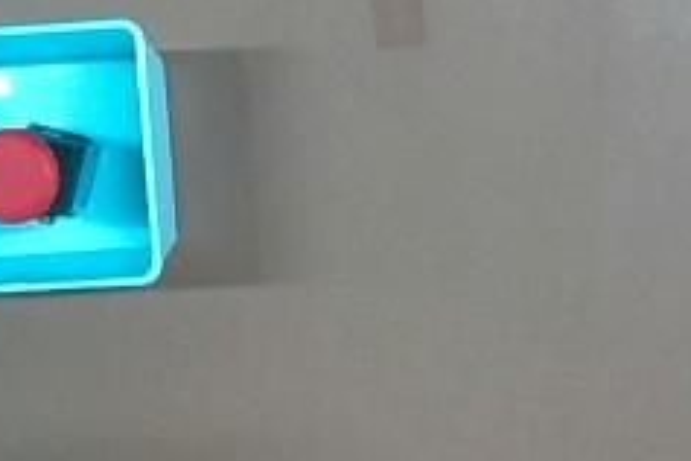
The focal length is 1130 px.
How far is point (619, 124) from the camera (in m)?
0.54
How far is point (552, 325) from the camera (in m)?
0.54
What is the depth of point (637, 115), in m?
0.54
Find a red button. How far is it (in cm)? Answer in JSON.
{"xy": [10, 167], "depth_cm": 45.1}
